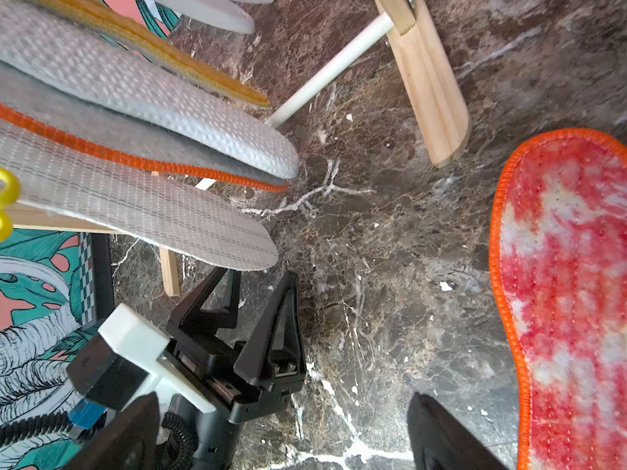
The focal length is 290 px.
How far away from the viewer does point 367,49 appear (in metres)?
0.249

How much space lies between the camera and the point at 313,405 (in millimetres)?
282

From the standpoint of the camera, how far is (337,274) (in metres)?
0.273

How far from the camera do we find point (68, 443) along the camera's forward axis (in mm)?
587

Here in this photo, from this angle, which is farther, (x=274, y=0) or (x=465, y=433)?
(x=274, y=0)

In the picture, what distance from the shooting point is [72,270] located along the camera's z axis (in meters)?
0.675

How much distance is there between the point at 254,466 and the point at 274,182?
0.308 metres

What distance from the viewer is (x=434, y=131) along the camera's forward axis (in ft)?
0.717

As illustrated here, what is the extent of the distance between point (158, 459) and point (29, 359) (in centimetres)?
66.2

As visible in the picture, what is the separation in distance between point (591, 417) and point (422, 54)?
0.758ft

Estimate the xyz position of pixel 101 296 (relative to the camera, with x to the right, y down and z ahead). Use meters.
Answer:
(-0.487, 0.131, 0.601)

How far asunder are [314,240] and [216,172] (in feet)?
0.395

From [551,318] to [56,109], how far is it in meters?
0.288

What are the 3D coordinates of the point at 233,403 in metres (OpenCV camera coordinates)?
(-0.056, 0.108, 0.190)

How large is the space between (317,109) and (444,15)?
11.8 cm

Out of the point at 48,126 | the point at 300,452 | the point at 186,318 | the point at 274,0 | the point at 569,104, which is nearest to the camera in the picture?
the point at 48,126

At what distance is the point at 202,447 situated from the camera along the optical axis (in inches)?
8.10

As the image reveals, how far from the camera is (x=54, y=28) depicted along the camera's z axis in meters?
0.148

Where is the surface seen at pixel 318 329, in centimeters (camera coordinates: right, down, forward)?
(0.3, 8.7, 28.2)

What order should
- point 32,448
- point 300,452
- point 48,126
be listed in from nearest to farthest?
point 48,126 < point 300,452 < point 32,448

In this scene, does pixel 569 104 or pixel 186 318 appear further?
pixel 186 318

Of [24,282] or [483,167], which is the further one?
[24,282]

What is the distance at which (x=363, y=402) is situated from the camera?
0.252 m
